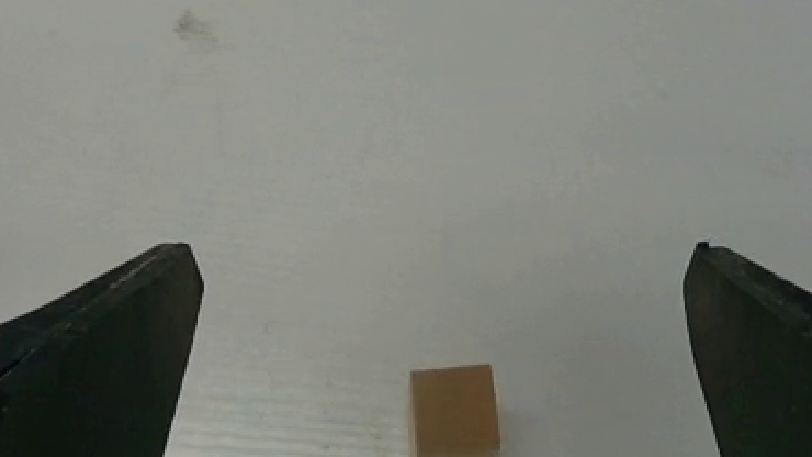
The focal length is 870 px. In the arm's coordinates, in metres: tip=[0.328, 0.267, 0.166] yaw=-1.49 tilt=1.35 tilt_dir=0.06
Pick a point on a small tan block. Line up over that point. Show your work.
Small tan block: pixel (455, 431)
Going straight down, the gripper lands at: (419, 420)
Offset right in the image ≈ 0.011 m
Offset up in the image ≈ -0.003 m
Image right, in the arm's axes = (cos(yaw), sin(yaw)) = (cos(-1.49), sin(-1.49)) = (0.081, -0.997)
Image up, in the arm's axes = (-sin(yaw), cos(yaw)) = (0.997, 0.081)
Move = offset right × image right + offset up × image up = 0.011 × (0.081, -0.997) + (-0.003) × (0.997, 0.081) = (-0.002, -0.011) m
Goal = tip + move = (0.328, 0.267) + (-0.002, -0.011) = (0.326, 0.256) m
Distance to move = √((-0.002)² + (-0.011)²) = 0.011 m
Lined up already (within 0.02 m)? 0.011 < 0.02, so yes
